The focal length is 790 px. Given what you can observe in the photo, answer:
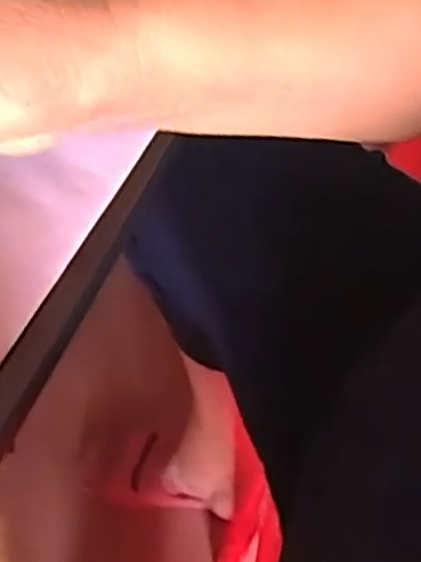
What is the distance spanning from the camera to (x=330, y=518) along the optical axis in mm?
298

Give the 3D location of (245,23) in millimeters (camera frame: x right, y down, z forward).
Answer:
(12, -89, 267)

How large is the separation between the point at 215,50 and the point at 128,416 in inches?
29.41

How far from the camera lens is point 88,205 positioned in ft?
1.067

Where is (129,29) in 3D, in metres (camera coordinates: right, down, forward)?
(-0.026, -0.081, 0.245)

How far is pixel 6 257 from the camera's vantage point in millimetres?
306

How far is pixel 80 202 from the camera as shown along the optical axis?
12.79 inches

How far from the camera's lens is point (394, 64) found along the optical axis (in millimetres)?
298

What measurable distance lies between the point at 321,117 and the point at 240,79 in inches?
2.06

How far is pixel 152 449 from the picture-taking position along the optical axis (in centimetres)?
97.2

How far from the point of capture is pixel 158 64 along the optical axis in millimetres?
251

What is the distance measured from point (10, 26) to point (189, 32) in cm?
6.2

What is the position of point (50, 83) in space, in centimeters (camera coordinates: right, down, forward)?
(-4.8, -5.9, 23.1)

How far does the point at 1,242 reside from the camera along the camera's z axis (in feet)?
1.015

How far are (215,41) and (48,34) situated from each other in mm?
60

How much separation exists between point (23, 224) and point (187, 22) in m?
0.108

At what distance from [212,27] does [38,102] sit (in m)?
0.068

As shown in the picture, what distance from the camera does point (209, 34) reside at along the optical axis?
26.0cm
